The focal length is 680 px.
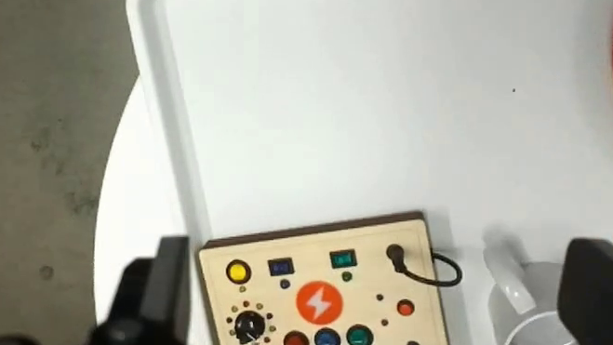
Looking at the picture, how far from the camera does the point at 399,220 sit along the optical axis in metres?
0.567

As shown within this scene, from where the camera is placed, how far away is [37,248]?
5.326 feet

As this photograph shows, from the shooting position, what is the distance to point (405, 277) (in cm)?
57.5

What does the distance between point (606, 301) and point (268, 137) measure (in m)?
0.463

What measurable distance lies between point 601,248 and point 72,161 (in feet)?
5.010

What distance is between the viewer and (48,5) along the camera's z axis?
148.4 centimetres

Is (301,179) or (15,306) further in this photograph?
(15,306)

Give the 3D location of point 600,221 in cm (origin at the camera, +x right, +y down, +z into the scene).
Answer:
(23.1, 3.9, 56.4)

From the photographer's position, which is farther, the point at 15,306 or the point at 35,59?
the point at 15,306

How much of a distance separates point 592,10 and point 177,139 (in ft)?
1.134

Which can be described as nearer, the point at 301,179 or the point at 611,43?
the point at 611,43

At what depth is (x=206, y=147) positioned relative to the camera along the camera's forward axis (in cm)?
60.9

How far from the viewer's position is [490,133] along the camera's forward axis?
56.4 centimetres

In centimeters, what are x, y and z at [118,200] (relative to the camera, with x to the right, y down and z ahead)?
(-18.0, 2.7, 63.9)

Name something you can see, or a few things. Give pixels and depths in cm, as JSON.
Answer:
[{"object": "yellow button", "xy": [239, 272], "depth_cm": 59.8}, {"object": "black knob", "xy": [249, 326], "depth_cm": 60.9}]

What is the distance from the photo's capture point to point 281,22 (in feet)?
1.880

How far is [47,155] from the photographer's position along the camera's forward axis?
1.563 meters

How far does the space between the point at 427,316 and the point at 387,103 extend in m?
0.180
